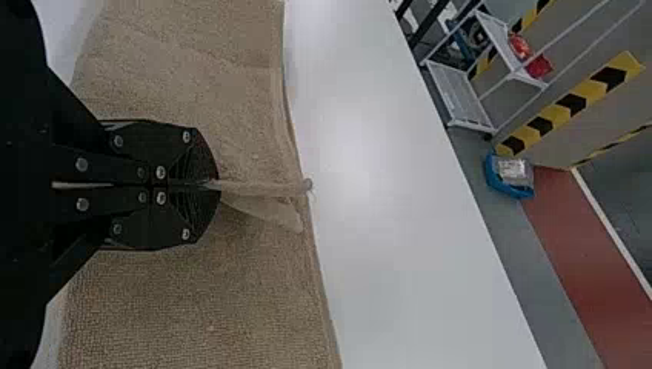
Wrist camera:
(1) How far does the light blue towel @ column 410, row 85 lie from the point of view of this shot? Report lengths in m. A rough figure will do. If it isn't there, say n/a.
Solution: n/a
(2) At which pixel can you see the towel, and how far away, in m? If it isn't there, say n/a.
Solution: column 199, row 300, 0.2 m
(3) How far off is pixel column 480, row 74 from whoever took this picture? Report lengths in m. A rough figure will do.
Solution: Depth: 2.4 m.
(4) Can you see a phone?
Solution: No
